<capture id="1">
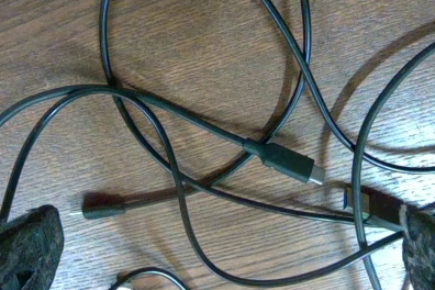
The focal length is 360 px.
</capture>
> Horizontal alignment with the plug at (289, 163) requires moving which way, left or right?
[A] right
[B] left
[A] right
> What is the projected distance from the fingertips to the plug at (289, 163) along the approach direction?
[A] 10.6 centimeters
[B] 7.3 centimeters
[B] 7.3 centimeters
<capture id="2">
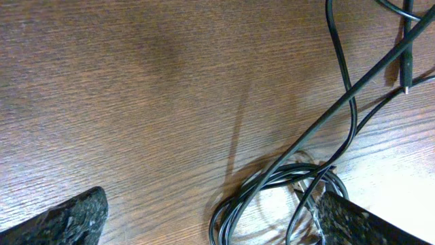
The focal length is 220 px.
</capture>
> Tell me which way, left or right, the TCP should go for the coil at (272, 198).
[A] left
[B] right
[B] right
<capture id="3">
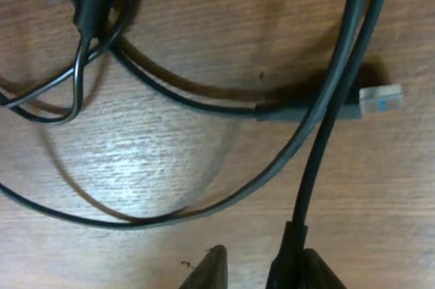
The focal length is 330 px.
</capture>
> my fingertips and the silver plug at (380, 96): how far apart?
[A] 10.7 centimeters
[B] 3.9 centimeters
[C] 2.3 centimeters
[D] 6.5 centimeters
[D] 6.5 centimeters
